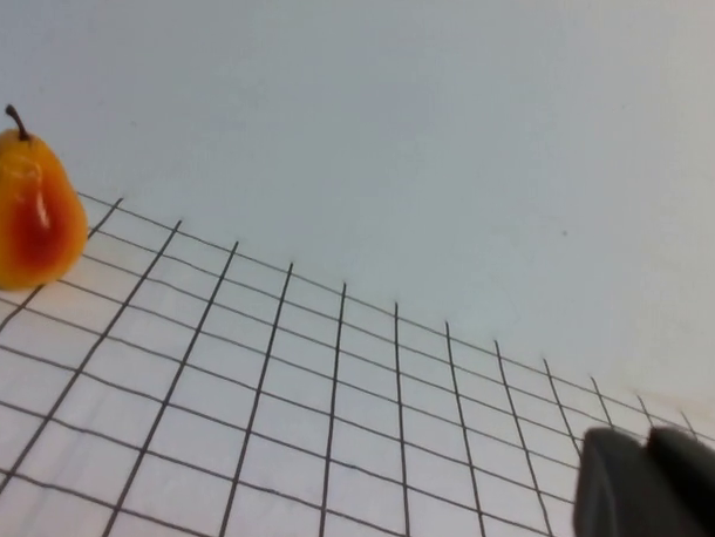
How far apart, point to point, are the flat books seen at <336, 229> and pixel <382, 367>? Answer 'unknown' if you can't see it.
unknown
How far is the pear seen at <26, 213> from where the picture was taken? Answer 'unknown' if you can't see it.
39.8 centimetres.
